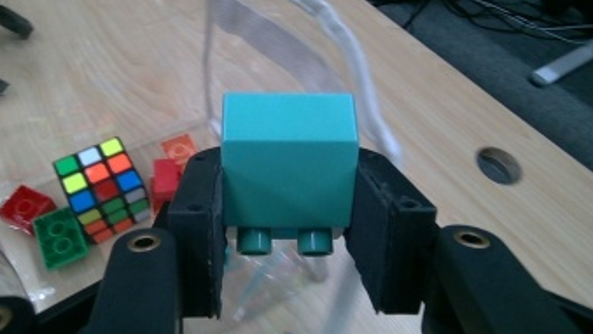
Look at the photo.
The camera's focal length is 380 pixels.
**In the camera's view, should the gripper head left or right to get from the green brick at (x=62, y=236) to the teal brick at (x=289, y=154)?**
Right.

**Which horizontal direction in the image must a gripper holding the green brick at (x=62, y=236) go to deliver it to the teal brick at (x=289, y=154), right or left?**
Right.

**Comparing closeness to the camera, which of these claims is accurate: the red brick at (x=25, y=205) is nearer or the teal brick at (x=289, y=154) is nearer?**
The teal brick is nearer.

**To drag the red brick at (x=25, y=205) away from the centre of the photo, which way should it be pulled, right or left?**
Left.

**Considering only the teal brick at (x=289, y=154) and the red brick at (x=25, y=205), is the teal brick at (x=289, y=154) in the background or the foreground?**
The foreground.

